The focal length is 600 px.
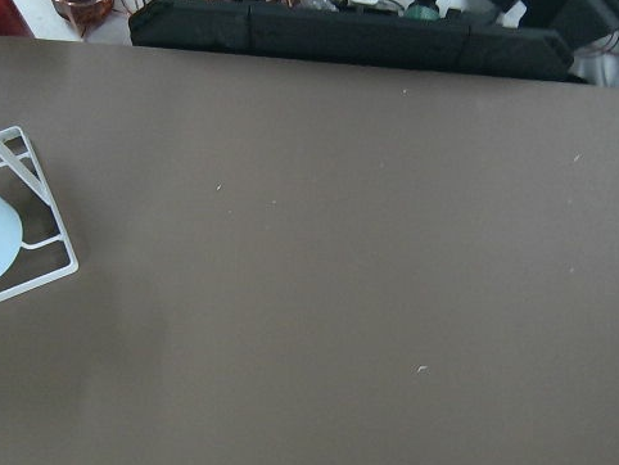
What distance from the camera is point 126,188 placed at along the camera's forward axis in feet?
1.615

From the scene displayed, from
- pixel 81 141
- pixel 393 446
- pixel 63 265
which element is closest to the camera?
pixel 393 446

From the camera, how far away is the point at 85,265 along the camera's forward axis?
470mm

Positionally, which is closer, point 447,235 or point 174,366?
point 174,366

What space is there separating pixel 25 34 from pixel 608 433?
24.49 inches

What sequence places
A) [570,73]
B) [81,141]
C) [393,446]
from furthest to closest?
[570,73] > [81,141] > [393,446]

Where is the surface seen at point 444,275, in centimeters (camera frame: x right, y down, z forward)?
(11.0, 3.5, 48.5)

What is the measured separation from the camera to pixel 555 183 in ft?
1.700

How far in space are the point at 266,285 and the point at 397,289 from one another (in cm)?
10.5

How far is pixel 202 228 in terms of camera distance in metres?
0.485

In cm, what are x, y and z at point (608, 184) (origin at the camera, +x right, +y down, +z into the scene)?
(26.1, -4.2, 52.1)

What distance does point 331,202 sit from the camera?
0.500 m

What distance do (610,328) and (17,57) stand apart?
0.547 metres

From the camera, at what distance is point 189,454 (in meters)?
0.428

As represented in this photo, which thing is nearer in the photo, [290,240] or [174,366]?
[174,366]

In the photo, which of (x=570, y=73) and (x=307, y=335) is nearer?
(x=307, y=335)

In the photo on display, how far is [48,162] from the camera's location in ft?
1.628

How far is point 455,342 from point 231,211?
208 mm

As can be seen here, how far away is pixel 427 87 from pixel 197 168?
0.216 metres

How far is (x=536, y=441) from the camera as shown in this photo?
1.460 ft

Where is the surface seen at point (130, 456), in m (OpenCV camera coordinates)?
(-0.130, 0.162, 0.425)

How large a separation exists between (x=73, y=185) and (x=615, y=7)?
0.489 metres

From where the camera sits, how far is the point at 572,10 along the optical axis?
21.33 inches
